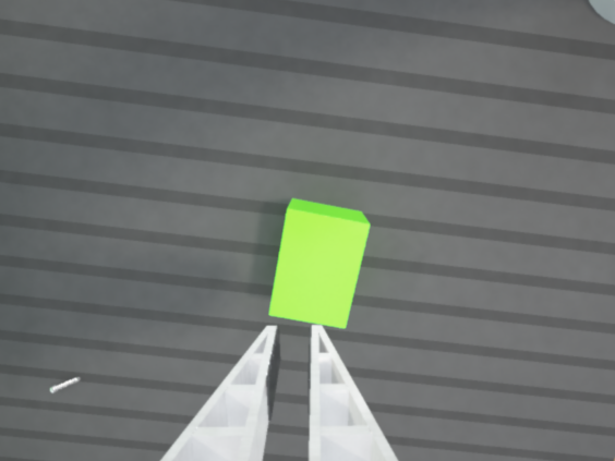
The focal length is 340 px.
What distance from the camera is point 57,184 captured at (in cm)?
28.3

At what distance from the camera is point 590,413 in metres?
0.319

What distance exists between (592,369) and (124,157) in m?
0.455

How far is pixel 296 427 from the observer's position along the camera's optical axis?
1.091ft

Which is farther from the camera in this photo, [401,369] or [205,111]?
[401,369]

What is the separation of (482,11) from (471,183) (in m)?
0.123

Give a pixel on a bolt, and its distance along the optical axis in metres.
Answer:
(65,384), 0.322 metres

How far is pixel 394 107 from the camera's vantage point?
26.0cm

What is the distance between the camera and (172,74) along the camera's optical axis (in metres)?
0.260

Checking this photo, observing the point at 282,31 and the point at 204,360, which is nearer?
the point at 282,31

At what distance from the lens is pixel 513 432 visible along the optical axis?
0.327 metres

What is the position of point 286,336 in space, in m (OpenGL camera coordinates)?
(-0.019, -0.097, -0.309)

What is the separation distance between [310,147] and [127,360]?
0.845 feet

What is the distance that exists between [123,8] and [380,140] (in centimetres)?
20.9

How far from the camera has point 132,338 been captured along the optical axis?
31.4 cm

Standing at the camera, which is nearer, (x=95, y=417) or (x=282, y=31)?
(x=282, y=31)

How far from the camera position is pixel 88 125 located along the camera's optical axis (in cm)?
27.1

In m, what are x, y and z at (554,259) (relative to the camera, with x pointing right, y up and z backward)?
(0.212, -0.025, -0.285)

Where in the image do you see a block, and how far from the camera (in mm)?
(318,263), 241 mm
